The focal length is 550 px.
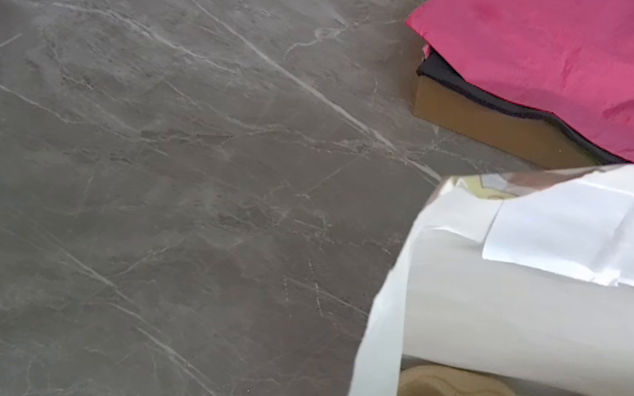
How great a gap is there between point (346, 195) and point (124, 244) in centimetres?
15.3

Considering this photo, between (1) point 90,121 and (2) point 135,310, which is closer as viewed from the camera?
(2) point 135,310

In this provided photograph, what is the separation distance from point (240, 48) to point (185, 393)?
0.845 feet

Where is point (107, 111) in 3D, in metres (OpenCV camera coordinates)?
(-0.145, -0.056, 0.466)

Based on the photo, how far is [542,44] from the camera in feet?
1.406

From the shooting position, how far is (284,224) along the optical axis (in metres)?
0.419

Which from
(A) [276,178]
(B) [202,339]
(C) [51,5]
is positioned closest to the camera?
(B) [202,339]

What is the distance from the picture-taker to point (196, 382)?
0.374 meters

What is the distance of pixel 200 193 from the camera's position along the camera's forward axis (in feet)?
1.422

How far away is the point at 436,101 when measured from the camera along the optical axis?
1.414 feet

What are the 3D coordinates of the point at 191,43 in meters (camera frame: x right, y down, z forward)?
(-0.091, -0.112, 0.492)

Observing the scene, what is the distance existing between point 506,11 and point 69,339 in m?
0.386

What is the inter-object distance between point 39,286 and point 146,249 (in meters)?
0.065

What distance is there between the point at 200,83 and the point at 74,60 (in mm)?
91

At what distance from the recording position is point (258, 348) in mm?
381

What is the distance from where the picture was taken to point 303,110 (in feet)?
1.515

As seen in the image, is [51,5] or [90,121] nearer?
[90,121]

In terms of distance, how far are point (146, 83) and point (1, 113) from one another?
96 mm

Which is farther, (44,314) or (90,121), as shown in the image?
(90,121)

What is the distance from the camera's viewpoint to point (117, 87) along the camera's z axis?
475 millimetres

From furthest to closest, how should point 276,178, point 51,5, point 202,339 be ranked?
point 51,5 → point 276,178 → point 202,339

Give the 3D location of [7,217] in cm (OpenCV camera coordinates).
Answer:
(-19.6, 1.6, 43.1)

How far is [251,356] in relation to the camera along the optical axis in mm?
379
